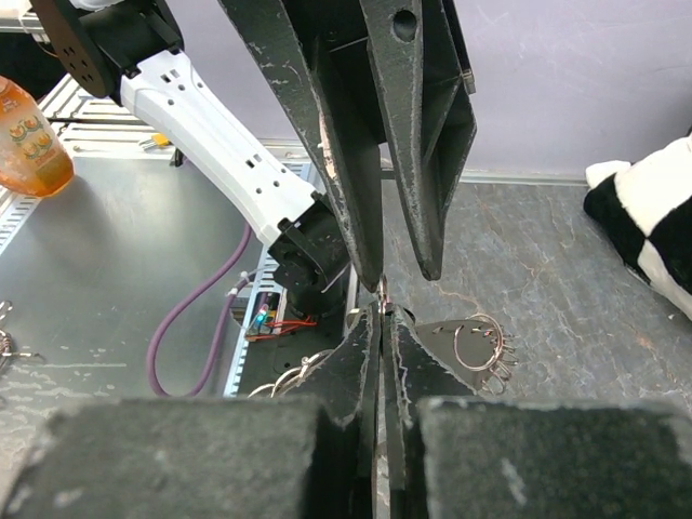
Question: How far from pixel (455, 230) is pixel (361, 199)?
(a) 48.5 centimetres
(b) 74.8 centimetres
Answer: (a)

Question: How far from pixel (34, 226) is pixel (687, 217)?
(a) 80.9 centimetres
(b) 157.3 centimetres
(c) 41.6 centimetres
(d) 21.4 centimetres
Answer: (a)

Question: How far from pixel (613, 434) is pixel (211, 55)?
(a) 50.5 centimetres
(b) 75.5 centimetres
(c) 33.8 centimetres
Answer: (b)

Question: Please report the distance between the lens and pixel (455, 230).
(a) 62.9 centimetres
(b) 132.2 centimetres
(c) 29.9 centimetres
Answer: (a)

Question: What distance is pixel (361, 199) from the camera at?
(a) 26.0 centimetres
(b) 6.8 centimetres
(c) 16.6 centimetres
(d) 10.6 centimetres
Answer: (c)

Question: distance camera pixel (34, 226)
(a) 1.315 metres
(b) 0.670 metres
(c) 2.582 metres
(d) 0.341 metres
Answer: (b)

